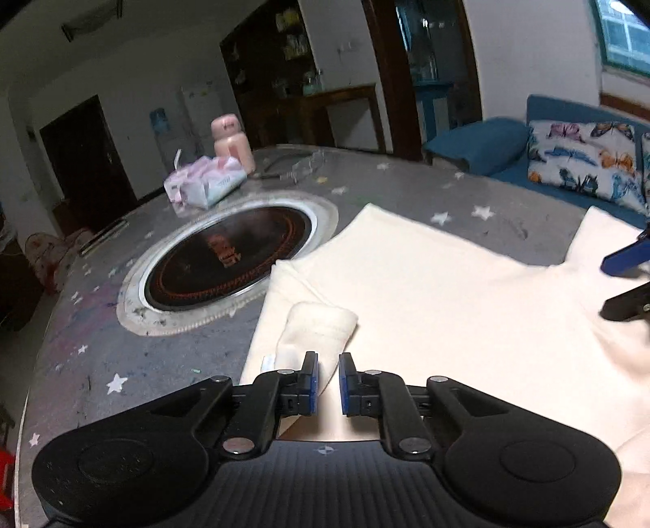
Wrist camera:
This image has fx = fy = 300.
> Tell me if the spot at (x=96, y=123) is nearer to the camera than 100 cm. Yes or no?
no
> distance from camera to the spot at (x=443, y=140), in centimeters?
106.3 cm or so.
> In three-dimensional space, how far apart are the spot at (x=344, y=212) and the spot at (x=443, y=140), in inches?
Looks like 38.3 in.
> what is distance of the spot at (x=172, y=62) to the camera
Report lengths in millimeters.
3076 mm or so.
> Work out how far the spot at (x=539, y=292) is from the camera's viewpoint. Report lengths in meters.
Depth: 0.168 m.
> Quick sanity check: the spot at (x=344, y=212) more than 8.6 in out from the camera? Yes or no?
yes
